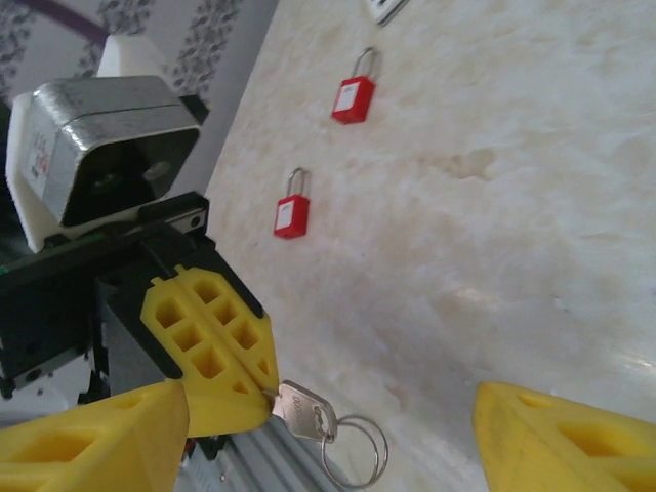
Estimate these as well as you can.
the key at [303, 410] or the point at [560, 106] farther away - The point at [560, 106]
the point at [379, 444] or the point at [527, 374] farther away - The point at [379, 444]
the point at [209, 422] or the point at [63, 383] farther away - The point at [63, 383]
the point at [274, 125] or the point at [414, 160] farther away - The point at [274, 125]
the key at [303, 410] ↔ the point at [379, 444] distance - 207 mm
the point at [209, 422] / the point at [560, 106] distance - 296 mm
